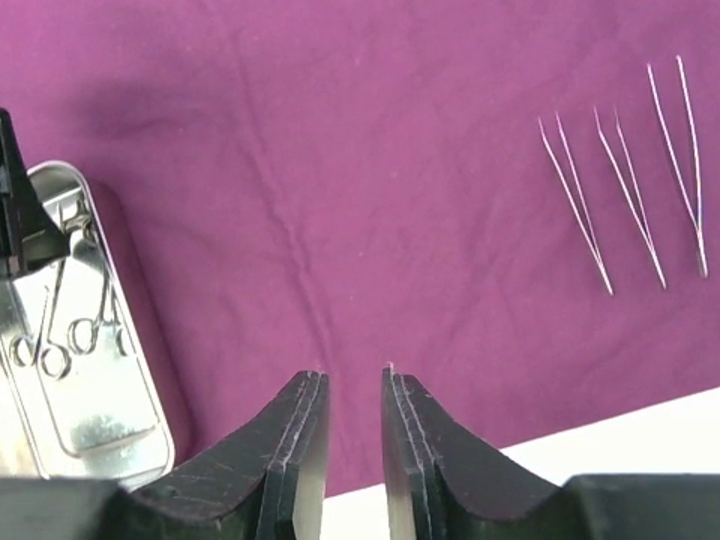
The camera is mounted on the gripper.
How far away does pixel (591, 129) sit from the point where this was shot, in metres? 0.37 m
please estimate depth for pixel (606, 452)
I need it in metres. 0.37 m
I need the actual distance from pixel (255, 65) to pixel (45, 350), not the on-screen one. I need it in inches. 11 in
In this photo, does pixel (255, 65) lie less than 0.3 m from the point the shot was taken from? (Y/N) N
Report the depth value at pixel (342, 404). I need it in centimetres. 41 cm
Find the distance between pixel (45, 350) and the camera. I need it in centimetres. 46 cm
